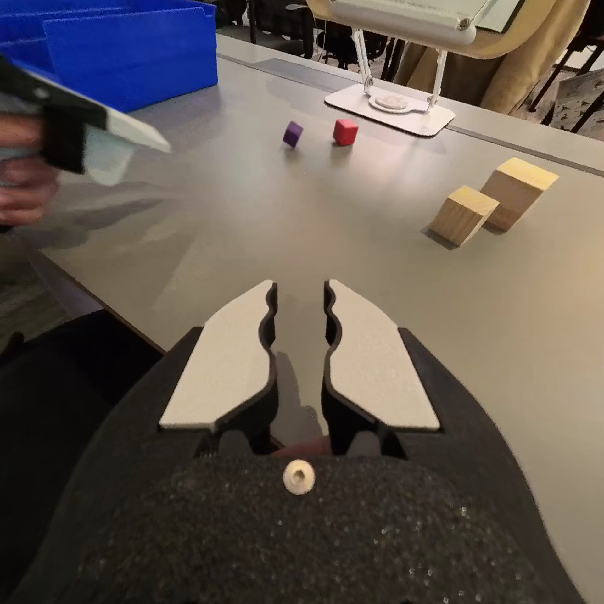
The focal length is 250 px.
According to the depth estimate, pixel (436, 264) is 25.2 cm from the camera.
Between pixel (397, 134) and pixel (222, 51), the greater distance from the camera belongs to pixel (222, 51).
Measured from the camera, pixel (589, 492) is 14.7 cm away.
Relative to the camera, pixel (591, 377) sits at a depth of 19.1 cm.
